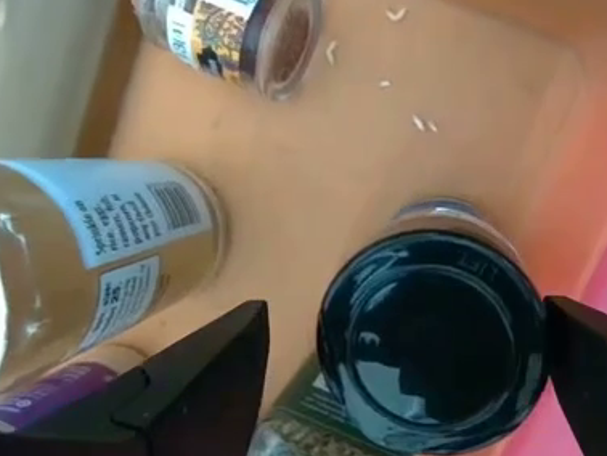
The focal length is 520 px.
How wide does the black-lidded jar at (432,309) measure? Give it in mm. 41 mm
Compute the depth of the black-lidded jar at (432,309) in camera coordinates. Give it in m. 0.089 m
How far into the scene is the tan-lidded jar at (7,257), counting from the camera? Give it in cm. 10.6 cm
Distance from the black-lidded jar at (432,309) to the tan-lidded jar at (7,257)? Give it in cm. 8.7 cm
